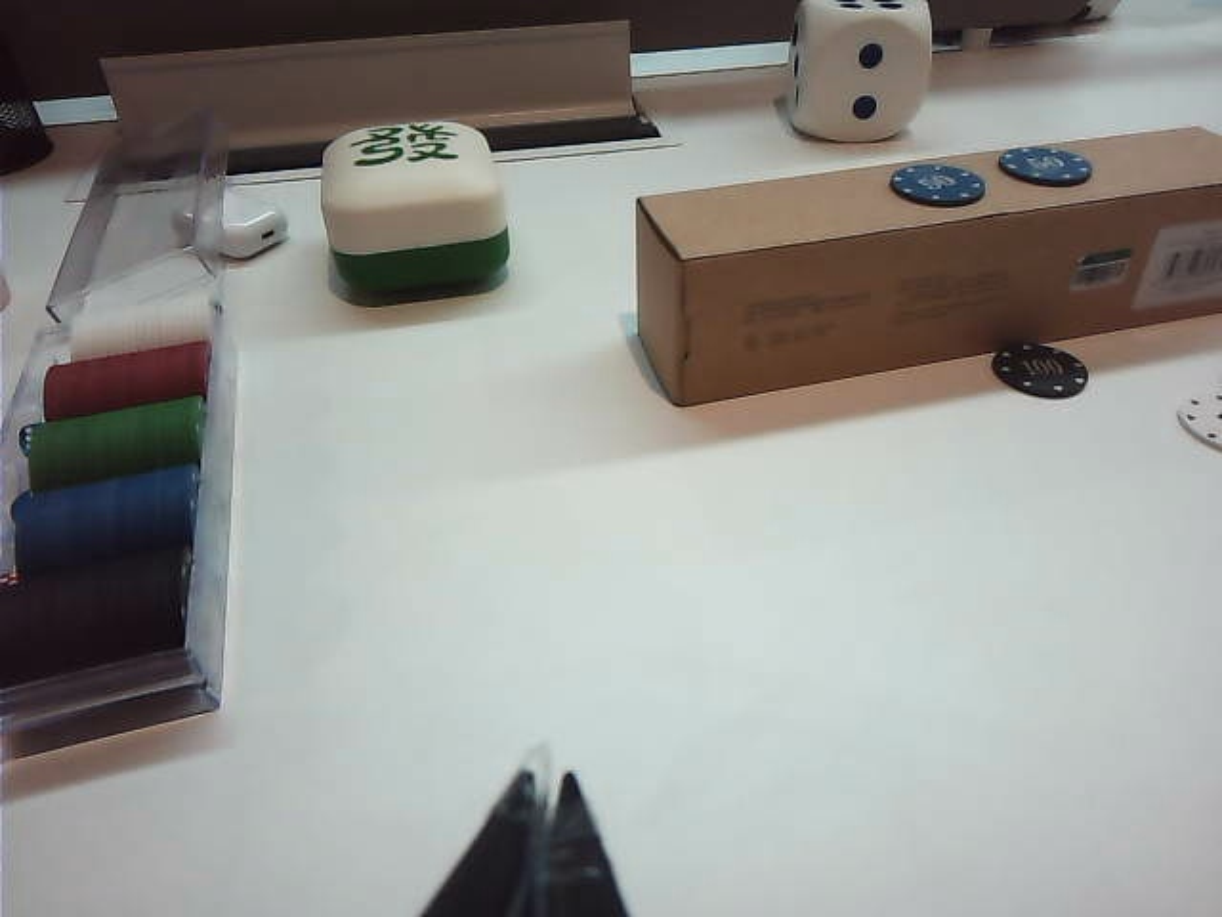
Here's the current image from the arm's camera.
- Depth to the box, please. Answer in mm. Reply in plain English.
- About 361 mm from the camera.
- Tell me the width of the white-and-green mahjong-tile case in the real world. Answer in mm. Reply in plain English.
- I'd estimate 84 mm.
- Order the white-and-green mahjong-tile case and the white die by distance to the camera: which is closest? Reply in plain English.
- The white-and-green mahjong-tile case, I think.
